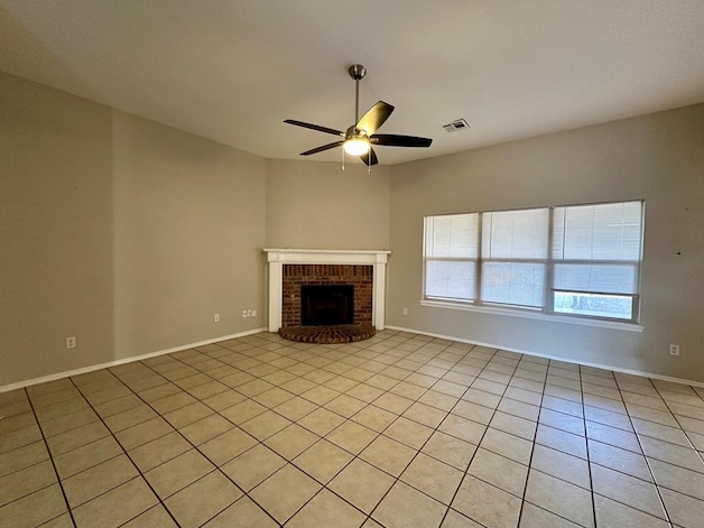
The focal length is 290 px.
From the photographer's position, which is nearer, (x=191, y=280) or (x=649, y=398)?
(x=649, y=398)

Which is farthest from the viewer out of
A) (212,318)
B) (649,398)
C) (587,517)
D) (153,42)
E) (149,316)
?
(212,318)

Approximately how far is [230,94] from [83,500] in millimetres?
3268

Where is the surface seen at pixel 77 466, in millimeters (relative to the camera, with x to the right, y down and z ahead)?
(-1687, 1249, 1775)

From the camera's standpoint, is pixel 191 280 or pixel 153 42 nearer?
pixel 153 42

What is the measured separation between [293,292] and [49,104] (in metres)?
3.49

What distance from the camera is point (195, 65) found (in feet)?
8.02

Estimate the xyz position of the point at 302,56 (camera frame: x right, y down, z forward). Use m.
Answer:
(-0.40, -1.66, 2.30)

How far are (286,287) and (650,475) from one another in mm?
4378

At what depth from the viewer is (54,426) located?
2170 mm

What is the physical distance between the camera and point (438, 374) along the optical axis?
10.5ft

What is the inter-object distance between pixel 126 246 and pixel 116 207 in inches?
17.2

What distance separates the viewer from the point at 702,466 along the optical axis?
6.08ft

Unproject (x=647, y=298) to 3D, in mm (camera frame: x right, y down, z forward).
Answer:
(3275, 384, 3168)

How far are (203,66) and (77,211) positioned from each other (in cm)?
203

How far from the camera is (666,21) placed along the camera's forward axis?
74.2 inches

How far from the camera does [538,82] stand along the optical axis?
8.42 feet

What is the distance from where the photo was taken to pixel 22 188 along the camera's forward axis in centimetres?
269

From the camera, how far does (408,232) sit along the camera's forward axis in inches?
194

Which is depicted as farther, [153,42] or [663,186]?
[663,186]

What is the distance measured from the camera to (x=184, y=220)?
3857 millimetres

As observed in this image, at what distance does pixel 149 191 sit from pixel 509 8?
155 inches

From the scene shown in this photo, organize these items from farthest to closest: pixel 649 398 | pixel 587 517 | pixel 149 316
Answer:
pixel 149 316
pixel 649 398
pixel 587 517
